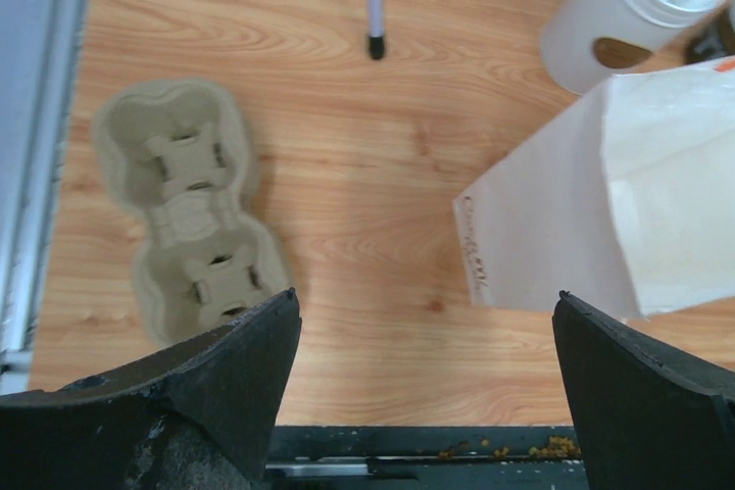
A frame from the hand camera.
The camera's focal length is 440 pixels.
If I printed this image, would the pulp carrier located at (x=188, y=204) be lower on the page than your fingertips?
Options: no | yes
no
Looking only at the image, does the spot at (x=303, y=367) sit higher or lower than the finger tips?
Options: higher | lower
lower
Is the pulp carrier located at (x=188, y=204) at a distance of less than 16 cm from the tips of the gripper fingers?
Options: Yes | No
No
